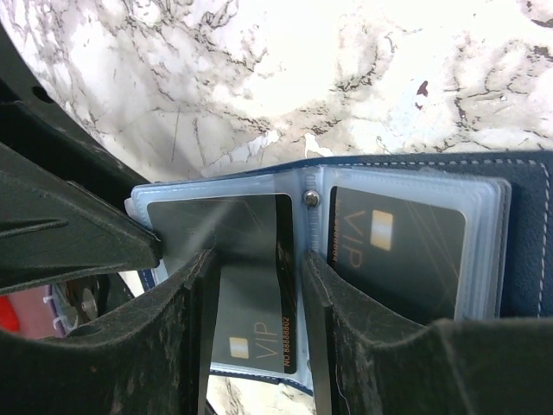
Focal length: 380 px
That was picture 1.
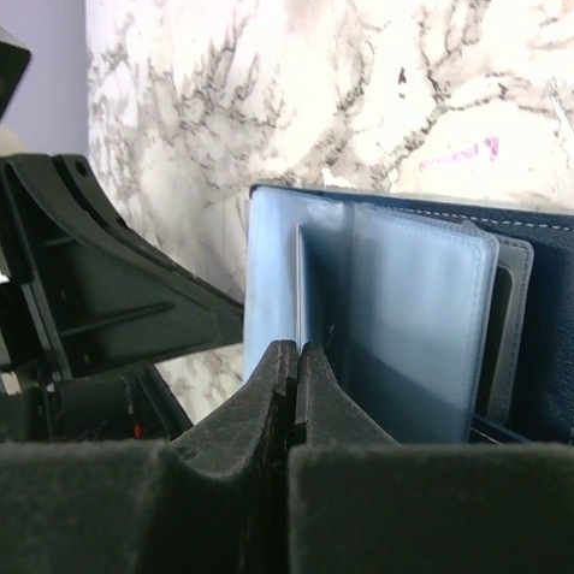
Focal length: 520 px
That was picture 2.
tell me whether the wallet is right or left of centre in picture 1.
right
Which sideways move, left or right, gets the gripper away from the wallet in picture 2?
left
